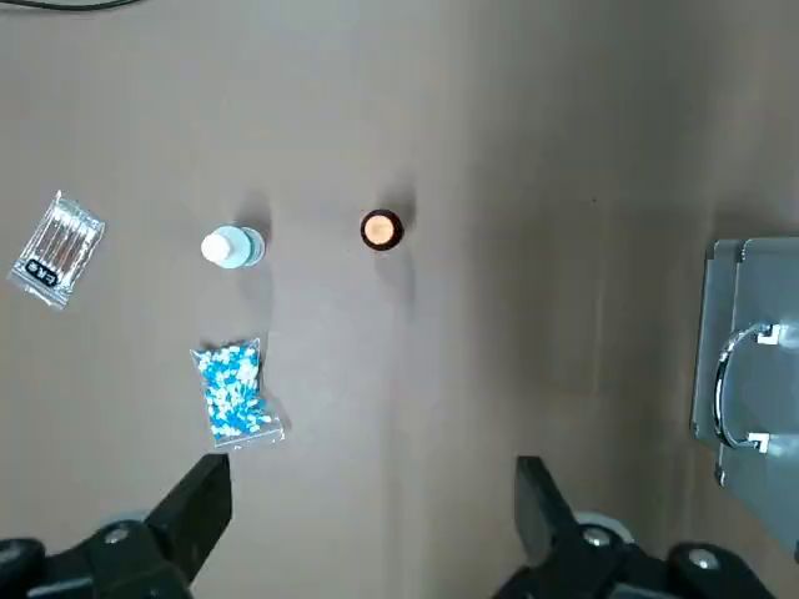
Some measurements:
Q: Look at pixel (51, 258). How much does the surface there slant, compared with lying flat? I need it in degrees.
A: 0 deg
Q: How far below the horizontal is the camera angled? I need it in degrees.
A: 83 deg
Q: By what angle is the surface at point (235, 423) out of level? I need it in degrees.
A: 5 deg
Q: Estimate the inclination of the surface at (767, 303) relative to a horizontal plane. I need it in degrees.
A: 82 deg
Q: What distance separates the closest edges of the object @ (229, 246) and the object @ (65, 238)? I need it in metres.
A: 0.178 meters
